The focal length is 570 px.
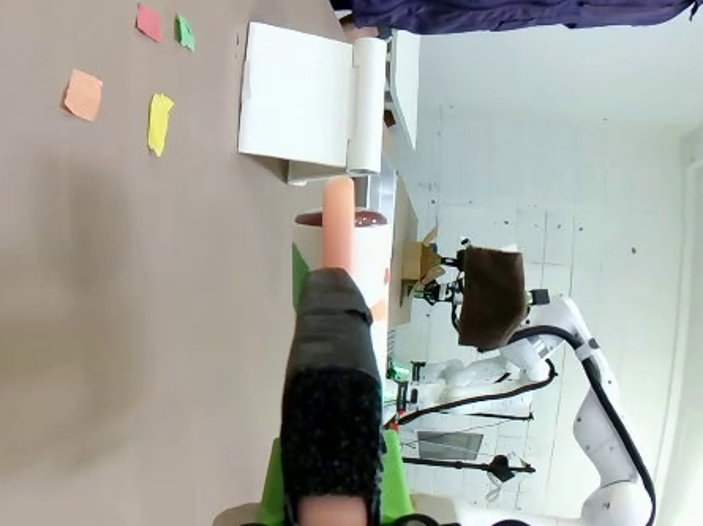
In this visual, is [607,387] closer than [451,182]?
Yes

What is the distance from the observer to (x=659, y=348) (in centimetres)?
391.1

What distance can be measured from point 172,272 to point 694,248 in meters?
4.278

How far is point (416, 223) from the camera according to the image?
10.692 ft

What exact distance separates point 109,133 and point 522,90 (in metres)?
4.052

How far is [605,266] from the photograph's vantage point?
4.087 metres

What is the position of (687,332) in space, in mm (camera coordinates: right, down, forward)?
(2469, 446, 3673)

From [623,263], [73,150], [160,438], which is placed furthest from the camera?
[623,263]

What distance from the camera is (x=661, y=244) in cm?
395.6

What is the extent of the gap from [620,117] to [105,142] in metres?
4.230

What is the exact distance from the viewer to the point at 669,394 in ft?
12.638

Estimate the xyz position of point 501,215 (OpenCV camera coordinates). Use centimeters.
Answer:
(116.8, -38.1, 434.5)

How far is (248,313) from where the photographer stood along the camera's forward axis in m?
0.435

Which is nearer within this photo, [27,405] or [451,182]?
[27,405]

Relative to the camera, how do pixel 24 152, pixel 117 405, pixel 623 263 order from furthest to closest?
1. pixel 623 263
2. pixel 117 405
3. pixel 24 152

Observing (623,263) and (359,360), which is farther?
(623,263)

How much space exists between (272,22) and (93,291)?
0.298 metres

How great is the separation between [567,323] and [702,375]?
3020 mm

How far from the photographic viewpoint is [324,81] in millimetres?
424

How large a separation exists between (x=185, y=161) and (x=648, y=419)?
4.477 metres

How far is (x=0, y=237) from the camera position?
0.590 ft

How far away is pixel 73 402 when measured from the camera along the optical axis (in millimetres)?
224

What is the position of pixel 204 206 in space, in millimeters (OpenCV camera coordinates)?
(-92, -37, 350)
